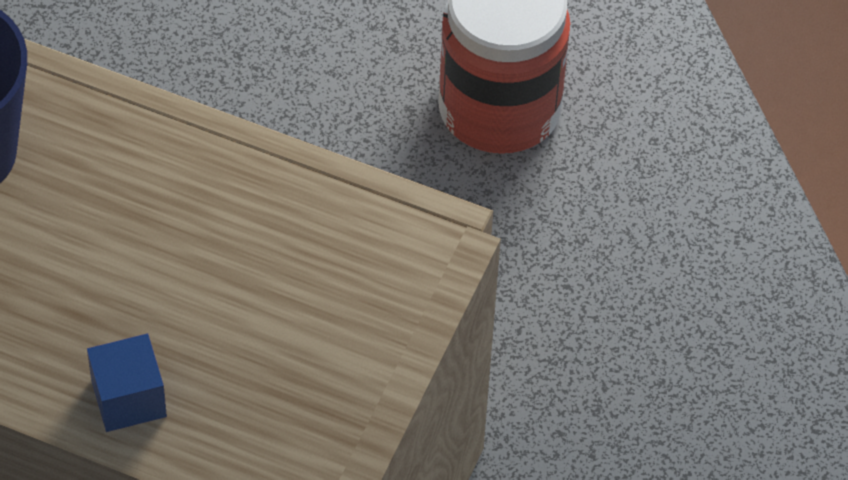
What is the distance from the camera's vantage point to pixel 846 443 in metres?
1.64

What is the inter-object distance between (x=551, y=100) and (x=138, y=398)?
0.42 m

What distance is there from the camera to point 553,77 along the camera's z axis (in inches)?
66.41

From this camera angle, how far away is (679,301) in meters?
1.68

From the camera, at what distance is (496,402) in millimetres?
1644

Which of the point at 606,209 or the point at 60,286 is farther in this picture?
the point at 606,209

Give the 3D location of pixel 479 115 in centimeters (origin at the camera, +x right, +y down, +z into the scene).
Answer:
(3.2, -7.1, 170.1)

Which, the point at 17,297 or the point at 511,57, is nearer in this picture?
the point at 17,297

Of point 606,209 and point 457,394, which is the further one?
point 606,209

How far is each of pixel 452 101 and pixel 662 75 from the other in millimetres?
139

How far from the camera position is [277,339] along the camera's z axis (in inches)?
55.91

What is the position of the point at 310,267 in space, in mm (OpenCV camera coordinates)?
(-55, 13, 1443)

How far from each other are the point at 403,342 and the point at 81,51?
1.405 ft

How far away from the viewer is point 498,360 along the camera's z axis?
1.66 meters

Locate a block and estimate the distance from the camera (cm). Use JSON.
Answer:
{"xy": [127, 382], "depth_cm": 137.2}

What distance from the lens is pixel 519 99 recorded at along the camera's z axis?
1685mm

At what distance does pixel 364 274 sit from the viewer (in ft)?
4.73

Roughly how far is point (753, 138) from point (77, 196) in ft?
1.51
